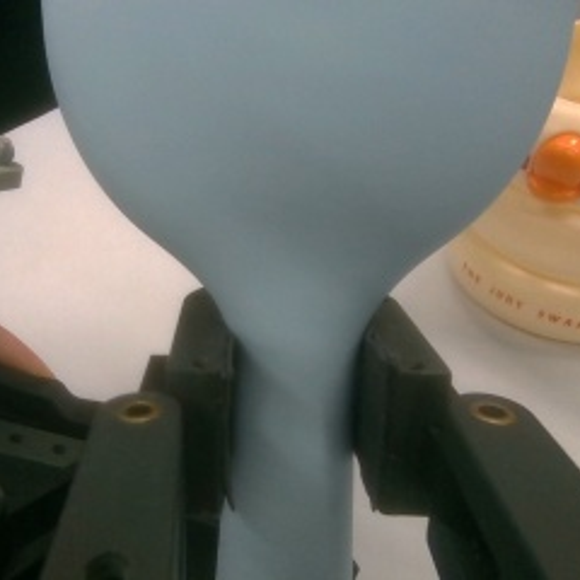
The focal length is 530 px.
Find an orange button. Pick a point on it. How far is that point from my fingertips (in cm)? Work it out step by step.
Where the fingertips would meet: pixel (277, 320), depth: about 11.2 cm
Orange button: pixel (559, 167), depth: about 16.6 cm
Forward = object depth - fingertip depth = 16.6 - 11.2 = 5.4 cm
Right of the fingertips: about 9.4 cm
Down from the fingertips: about -4.5 cm
Distance = sqrt(forward^2 + right^2 + down^2) = sqrt(5.4^2 + 9.4^2 + (-4.5)^2) = 11.7 cm
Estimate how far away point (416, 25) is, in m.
0.065
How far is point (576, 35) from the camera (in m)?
0.209
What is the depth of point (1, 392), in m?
0.126
